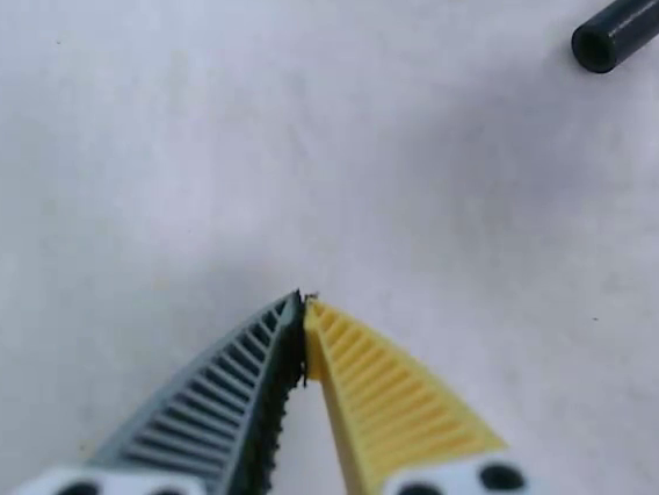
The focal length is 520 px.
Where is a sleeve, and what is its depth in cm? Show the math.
Position in the image: (629, 22)
Edge pixels: (614, 1), (645, 43)
Span in the image = √((645 − 614)² + (43 − 1)²) = 52 px
Real span ≈ 1.7 cm
Distance from the camera = focal length × real span / span in the image = 520 × 1.7 / 52 = 17.0 cm
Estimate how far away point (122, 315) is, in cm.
15.9
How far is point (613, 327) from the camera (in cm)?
15.1
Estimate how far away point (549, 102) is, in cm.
17.5
